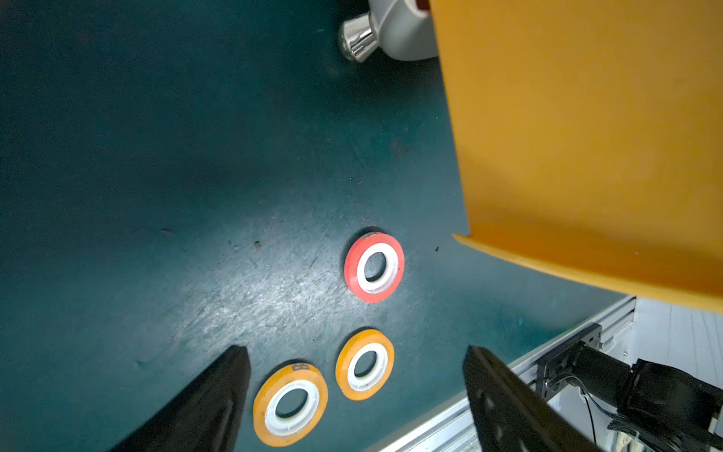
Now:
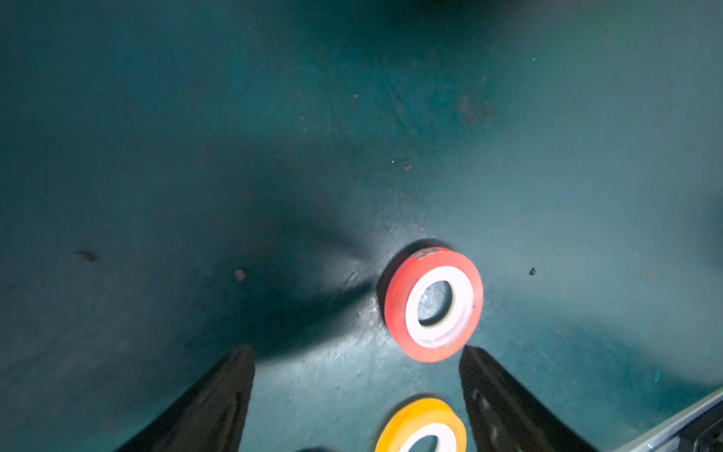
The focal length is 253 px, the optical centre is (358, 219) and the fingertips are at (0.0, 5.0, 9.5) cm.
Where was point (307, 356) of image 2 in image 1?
[295, 298]
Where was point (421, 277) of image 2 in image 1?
[367, 250]
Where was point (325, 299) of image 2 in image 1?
[308, 262]
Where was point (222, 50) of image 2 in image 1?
[253, 112]
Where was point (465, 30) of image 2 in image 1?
[395, 101]
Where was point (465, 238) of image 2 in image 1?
[394, 227]
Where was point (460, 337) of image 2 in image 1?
[390, 288]
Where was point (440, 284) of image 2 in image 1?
[378, 254]
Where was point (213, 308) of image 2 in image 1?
[240, 265]
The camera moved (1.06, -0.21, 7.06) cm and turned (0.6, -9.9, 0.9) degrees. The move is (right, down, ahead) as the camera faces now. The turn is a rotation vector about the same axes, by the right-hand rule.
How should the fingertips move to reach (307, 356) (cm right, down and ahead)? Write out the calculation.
Same point in image 1: (295, 298)
Lens distortion: small
With the camera's turn undone = (295, 298) rotated by (-0.6, 9.9, -0.9) degrees = (341, 299)
Disparity in y = 299 - 356 = -57 px
Pixels from centre = 299 - 219 = 80 px
Depth = (focal length · move down - pixels from centre · move ahead) / disparity = (253 · (-0.21) - 80 · 7.06) / (-57) = (-53.13 - 564.8) / (-57) = -617.93 / (-57) = 10.8 cm
Right of the camera ≈ -2.2 cm
Down from the camera ≈ 5.5 cm
From the fingertips = (right, down, depth) - fingertips = (-2.2, 5.5, 10.8) - (0.0, 5.0, 9.5) = (-2.2, 0.5, 1.3) cm
Between the fingers? maybe
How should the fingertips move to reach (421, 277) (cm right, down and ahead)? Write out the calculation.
Same point in image 1: (367, 250)
Lens distortion: small
With the camera's turn undone = (367, 250) rotated by (-0.6, 9.9, -0.9) degrees = (412, 253)
Disparity in y = 253 - 277 = -24 px
Pixels from centre = 253 - 219 = 34 px
Depth = (focal length · move down - pixels from centre · move ahead) / disparity = (253 · (-0.21) - 34 · 7.06) / (-24) = (-53.13 - 240.04) / (-24) = -293.17 / (-24) = 12.2 cm
Right of the camera ≈ 3.1 cm
Down from the camera ≈ 2.6 cm
From the fingertips = (right, down, depth) - fingertips = (3.1, 2.6, 12.2) - (0.0, 5.0, 9.5) = (3.1, -2.4, 2.7) cm
Between the fingers? no
